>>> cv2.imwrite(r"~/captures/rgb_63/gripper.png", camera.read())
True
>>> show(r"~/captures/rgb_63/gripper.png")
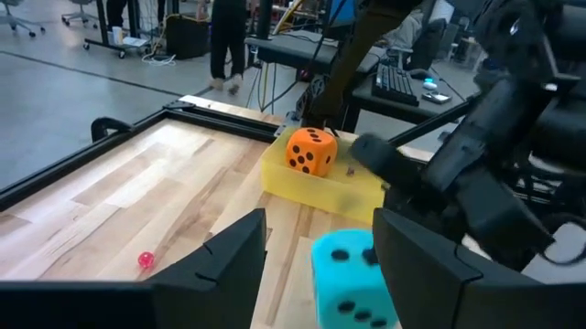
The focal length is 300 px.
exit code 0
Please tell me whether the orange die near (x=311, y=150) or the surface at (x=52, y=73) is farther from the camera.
the surface at (x=52, y=73)

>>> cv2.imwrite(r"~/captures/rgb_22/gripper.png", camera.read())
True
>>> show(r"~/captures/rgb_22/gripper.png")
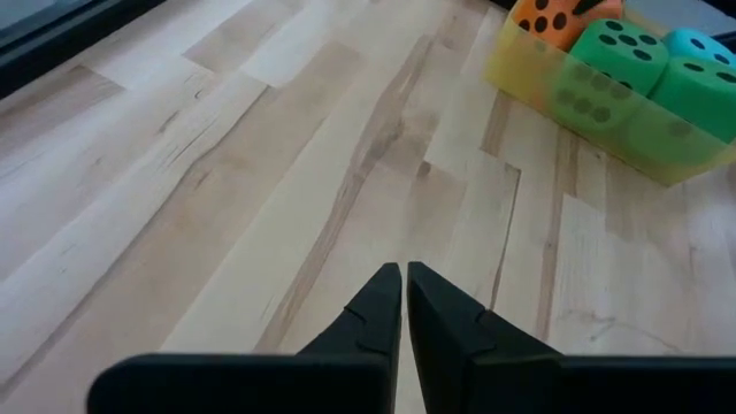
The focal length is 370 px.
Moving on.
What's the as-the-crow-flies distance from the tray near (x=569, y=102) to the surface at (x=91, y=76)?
0.42 m

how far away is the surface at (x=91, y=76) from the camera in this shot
0.27 m

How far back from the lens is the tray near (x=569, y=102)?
0.37 m

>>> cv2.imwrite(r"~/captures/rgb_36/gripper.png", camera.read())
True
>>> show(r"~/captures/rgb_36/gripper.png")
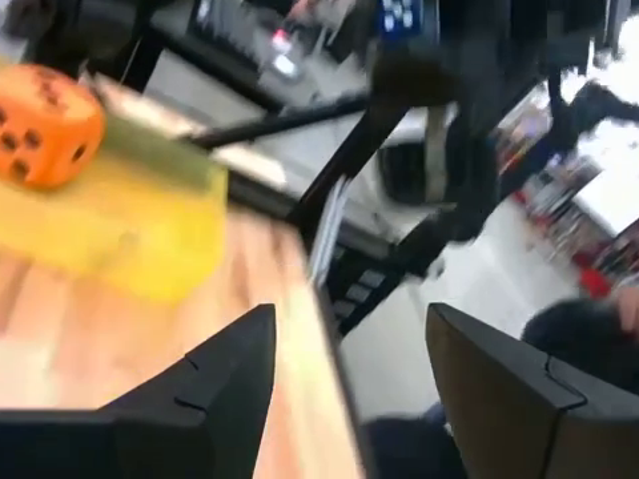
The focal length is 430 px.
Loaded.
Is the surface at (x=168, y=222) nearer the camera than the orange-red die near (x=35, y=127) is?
no

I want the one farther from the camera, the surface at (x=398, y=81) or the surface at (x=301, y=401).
the surface at (x=301, y=401)

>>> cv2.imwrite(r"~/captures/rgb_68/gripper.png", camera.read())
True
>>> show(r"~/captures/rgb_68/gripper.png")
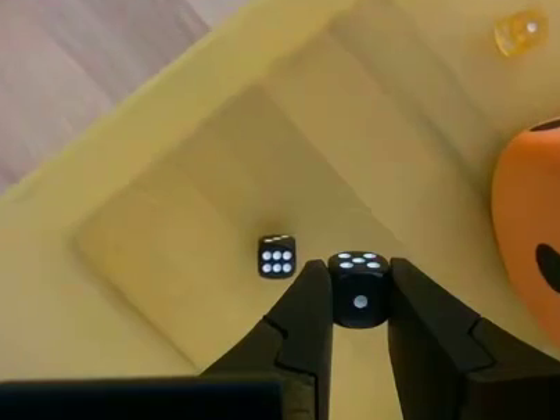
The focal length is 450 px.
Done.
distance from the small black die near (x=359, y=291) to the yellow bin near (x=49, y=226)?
0.13 m

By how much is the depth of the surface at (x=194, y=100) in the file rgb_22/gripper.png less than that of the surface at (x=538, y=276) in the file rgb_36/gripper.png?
4.17 m

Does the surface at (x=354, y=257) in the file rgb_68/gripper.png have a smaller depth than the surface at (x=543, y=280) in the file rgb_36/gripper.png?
yes

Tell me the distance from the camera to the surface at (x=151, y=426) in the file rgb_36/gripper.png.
0.04 m

